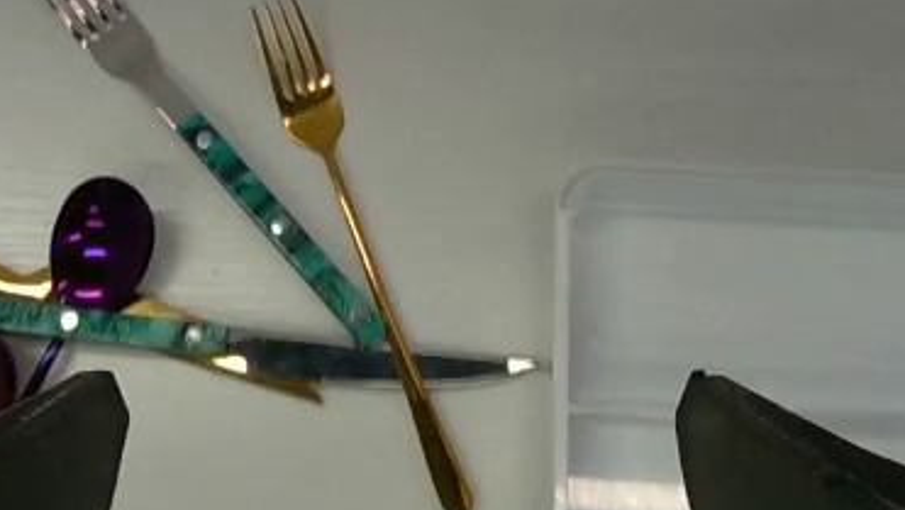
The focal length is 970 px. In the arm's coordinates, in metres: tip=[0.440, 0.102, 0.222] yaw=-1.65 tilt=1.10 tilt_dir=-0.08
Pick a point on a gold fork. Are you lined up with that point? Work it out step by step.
Gold fork: at (318, 118)
Spot straight below the gripper: (397, 458)
Gap right in the picture ≈ -0.033 m
Gap up in the picture ≈ 0.132 m
Picture right, in the arm's axes = (cos(yaw), sin(yaw)) = (cos(-1.65), sin(-1.65)) = (-0.079, -0.997)
Picture up, in the arm's axes = (-sin(yaw), cos(yaw)) = (0.997, -0.079)
Move = gap right × picture right + gap up × picture up = -0.033 × (-0.079, -0.997) + 0.132 × (0.997, -0.079) = (0.134, 0.022) m
Goal = tip + move = (0.440, 0.102) + (0.134, 0.022) = (0.574, 0.124) m
Distance to move = √(0.134² + 0.022²) = 0.136 m
Lined up (within 0.02 m)? 0.136 ≥ 0.02, so no
